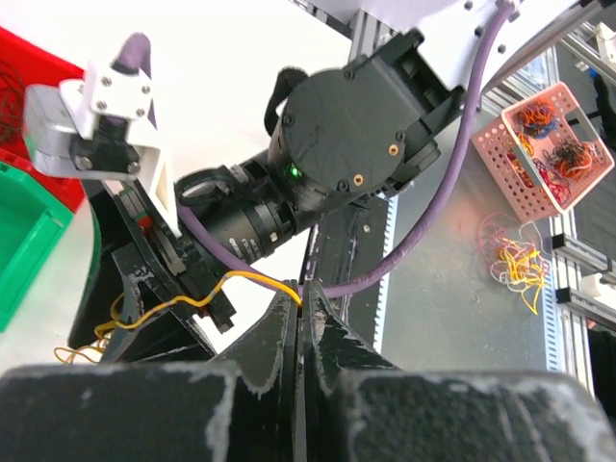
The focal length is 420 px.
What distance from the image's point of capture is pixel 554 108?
0.890 meters

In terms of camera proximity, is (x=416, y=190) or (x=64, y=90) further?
(x=416, y=190)

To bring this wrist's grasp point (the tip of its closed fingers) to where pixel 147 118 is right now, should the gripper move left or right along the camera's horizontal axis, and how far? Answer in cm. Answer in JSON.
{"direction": "left", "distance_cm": 6.4}

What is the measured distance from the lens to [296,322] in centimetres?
10.1

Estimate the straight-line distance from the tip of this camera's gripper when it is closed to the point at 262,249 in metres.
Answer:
0.095

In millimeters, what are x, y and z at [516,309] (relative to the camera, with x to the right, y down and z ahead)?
(353, 133, 703)

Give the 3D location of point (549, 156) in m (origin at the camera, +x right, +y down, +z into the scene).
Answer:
(0.515, -0.159, 0.886)

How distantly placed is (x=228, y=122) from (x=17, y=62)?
0.236m

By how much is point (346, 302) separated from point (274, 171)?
36.4 cm

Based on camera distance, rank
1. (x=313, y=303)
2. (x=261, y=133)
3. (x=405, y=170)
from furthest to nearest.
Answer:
(x=261, y=133), (x=405, y=170), (x=313, y=303)

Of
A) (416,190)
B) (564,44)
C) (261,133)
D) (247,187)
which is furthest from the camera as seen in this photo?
(564,44)

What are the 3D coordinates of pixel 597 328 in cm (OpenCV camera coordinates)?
(60.3, 20.4, 86.2)

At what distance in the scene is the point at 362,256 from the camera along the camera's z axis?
581 mm

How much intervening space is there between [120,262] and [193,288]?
0.039m

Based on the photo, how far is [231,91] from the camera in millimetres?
573

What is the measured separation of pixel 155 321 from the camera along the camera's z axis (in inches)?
8.62

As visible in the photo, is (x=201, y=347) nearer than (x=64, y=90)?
No

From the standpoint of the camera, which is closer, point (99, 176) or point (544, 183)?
point (99, 176)

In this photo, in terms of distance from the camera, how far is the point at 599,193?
2827 millimetres

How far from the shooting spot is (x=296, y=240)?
0.544 m

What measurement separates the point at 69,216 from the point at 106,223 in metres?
0.202

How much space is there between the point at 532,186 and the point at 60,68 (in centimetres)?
72.3

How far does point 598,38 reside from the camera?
124.2 cm

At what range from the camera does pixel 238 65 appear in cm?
59.2

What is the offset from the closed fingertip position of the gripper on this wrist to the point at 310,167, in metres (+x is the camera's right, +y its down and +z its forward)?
(0.004, -0.045, 0.025)

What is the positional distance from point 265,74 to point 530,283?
0.571 m

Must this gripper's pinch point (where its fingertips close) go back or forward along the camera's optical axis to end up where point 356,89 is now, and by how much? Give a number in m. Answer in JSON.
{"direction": "forward", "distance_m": 0.033}
